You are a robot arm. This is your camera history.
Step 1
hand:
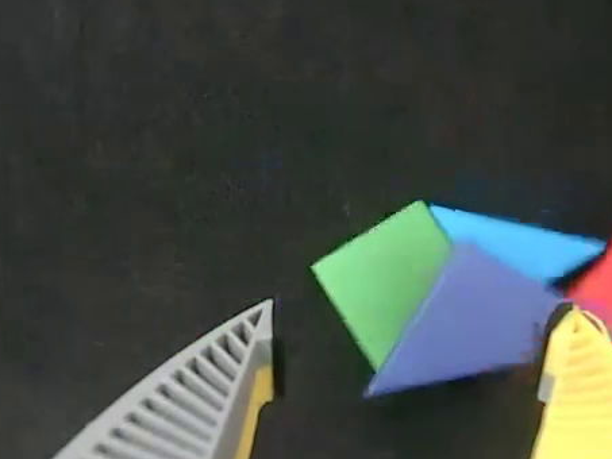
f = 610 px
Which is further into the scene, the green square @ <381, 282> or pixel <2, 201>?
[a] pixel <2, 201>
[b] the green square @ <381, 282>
[a]
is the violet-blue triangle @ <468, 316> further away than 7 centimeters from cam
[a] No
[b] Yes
[b]
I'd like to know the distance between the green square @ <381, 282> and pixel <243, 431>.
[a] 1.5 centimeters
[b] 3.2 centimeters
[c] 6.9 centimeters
[c]
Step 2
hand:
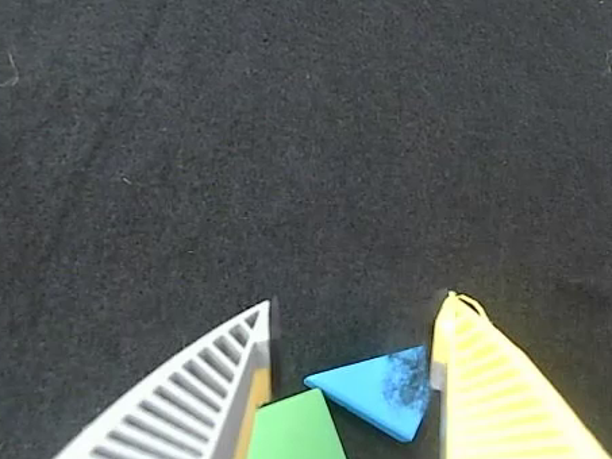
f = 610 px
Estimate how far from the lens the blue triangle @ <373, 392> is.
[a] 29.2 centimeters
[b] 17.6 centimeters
[b]
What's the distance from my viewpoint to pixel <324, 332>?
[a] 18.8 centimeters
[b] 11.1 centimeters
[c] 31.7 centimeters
[a]
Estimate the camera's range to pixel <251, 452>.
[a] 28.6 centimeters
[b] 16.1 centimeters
[b]
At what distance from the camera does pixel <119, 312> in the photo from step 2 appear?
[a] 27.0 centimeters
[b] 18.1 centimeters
[b]
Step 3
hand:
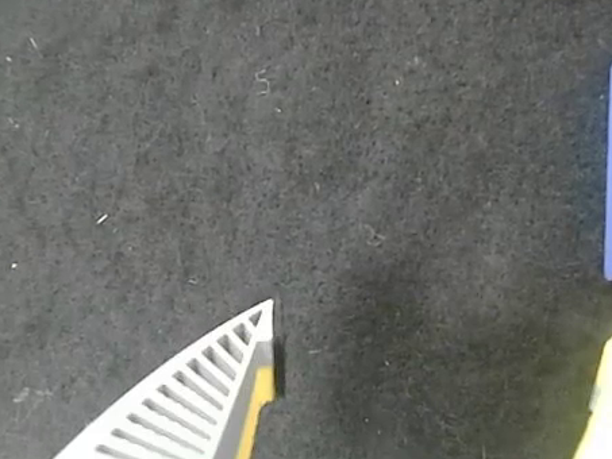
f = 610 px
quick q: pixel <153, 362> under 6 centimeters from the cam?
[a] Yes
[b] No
[b]
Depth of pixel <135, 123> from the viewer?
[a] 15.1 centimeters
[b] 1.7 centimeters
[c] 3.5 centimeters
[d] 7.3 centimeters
[a]
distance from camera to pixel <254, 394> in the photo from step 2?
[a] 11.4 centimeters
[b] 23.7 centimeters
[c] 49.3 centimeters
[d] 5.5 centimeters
[a]
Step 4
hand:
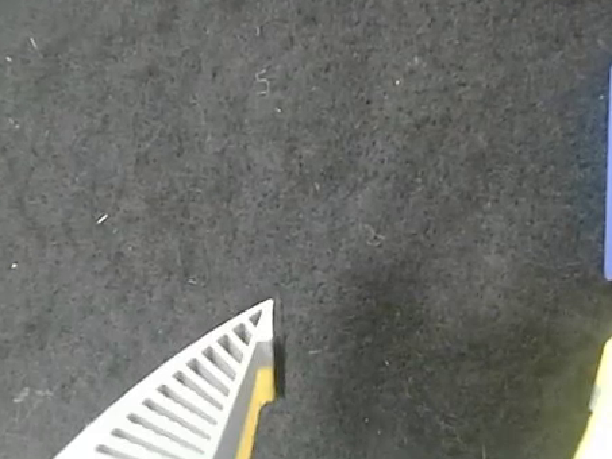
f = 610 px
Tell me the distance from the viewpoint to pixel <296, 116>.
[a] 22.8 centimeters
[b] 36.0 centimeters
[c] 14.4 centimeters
[c]
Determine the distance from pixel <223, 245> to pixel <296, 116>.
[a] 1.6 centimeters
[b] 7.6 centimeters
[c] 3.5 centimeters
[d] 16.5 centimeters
[c]
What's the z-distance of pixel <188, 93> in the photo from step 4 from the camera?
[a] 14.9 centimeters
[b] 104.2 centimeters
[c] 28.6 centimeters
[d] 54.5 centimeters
[a]
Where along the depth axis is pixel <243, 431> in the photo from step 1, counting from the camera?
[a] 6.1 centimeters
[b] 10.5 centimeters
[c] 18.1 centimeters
[b]
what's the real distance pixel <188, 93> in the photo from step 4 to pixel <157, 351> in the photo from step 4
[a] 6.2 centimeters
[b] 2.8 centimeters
[a]
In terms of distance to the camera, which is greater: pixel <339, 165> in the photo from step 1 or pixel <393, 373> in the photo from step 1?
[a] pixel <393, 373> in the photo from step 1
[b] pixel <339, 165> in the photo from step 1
[b]
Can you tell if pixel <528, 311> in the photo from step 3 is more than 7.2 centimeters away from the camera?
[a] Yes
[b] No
[a]
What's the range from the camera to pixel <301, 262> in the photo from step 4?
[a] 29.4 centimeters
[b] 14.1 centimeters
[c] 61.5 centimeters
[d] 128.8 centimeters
[b]
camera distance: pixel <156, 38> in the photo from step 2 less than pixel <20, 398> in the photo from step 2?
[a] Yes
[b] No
[b]
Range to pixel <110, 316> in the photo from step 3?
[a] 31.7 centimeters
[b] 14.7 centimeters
[b]
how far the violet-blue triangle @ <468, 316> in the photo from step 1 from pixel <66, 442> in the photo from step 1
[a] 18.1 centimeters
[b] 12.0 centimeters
[b]
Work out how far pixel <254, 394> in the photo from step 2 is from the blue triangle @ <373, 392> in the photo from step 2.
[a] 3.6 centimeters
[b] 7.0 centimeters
[b]
